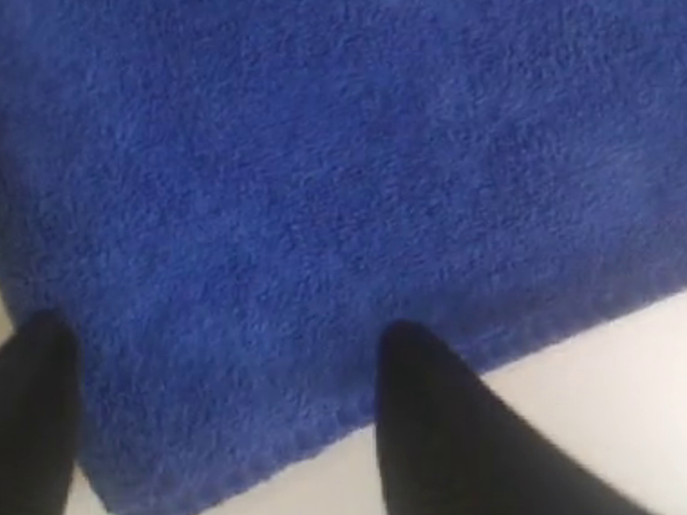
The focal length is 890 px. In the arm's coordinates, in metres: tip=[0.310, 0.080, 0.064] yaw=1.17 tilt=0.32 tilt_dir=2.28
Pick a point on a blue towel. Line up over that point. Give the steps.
Blue towel: pixel (304, 51)
Where the gripper would land: (179, 294)
Error right in the image: about 0.024 m
Error up in the image: about 0.047 m
Image right, in the arm's axes = (cos(yaw), sin(yaw)) = (cos(1.17), sin(1.17)) = (0.390, 0.921)
Image up, in the arm's axes = (-sin(yaw), cos(yaw)) = (-0.921, 0.390)
Move = error right * image right + error up * image up = 0.024 * (0.390, 0.921) + 0.047 * (-0.921, 0.390) = (-0.034, 0.040) m
Goal = tip + move = (0.310, 0.080) + (-0.034, 0.040) = (0.276, 0.120) m
Length of the move = sqrt((-0.034)^2 + 0.040^2) = 0.052 m
Already lined up (within 0.02 m)? 0.052 >= 0.02, so no
